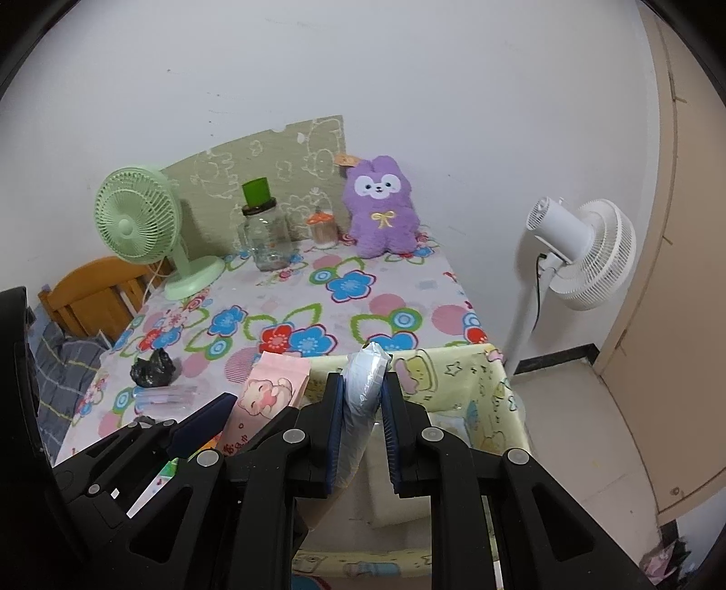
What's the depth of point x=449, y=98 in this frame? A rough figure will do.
~46 cm
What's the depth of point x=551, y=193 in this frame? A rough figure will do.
~58 cm
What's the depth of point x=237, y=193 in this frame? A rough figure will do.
~58 cm
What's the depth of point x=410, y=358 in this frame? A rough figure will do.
~21 cm
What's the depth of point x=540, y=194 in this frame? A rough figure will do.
~59 cm
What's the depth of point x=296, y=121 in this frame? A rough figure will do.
~49 cm
